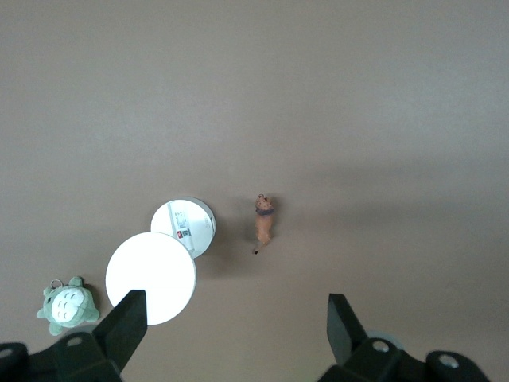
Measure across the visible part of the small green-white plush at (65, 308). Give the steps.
Actual size: about 8.2 cm
Opposite edges: (57, 287), (72, 326)
Size in pixels = sqrt((72 - 57)^2 + (326 - 287)^2) = 42 px
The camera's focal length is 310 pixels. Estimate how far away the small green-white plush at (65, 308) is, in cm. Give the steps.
Distance from the camera = focal length * actual size / size in pixels = 310 * 8.2 / 42 = 60.5 cm
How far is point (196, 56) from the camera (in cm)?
56.1
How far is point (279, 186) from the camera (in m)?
0.597
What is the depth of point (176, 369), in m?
0.665
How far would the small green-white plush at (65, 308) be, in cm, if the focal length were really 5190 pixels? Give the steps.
Distance from the camera = focal length * actual size / size in pixels = 5190 * 8.2 / 42 = 1013.3 cm
